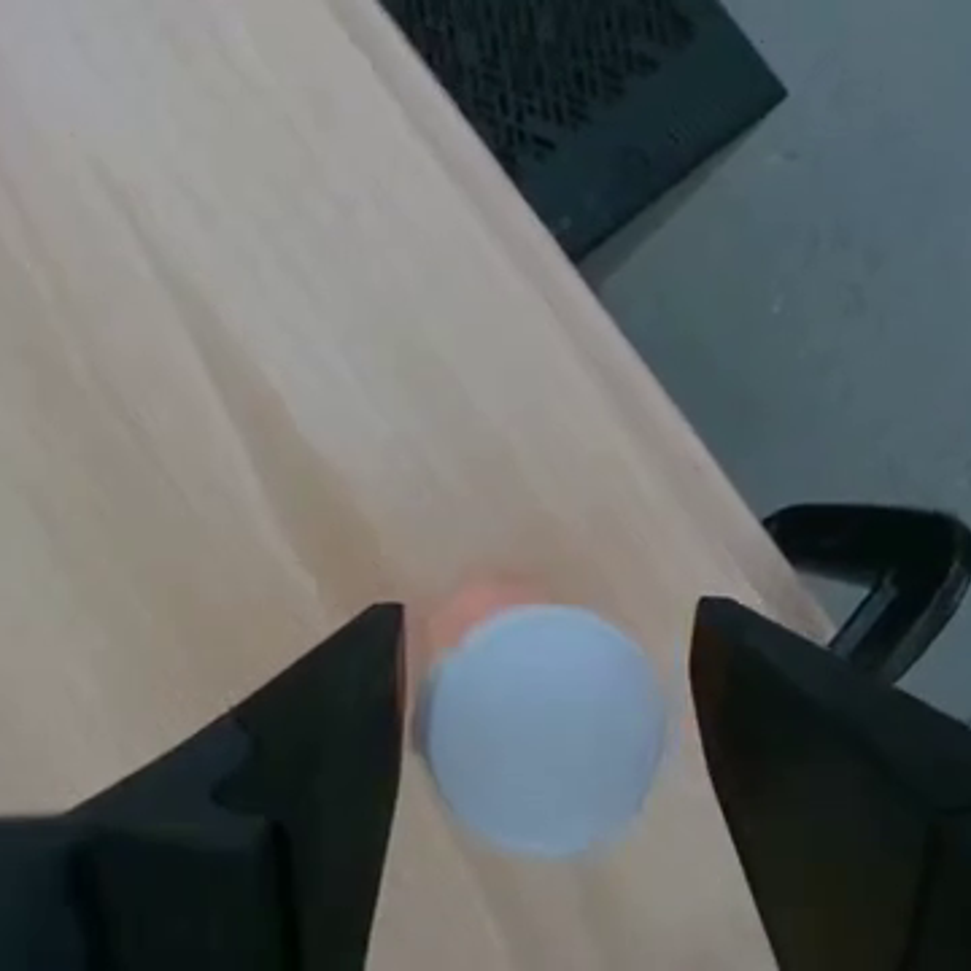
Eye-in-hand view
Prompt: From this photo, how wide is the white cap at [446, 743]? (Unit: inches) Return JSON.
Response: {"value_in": 1.1}

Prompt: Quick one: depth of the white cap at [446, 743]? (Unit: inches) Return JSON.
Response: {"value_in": 3.6}

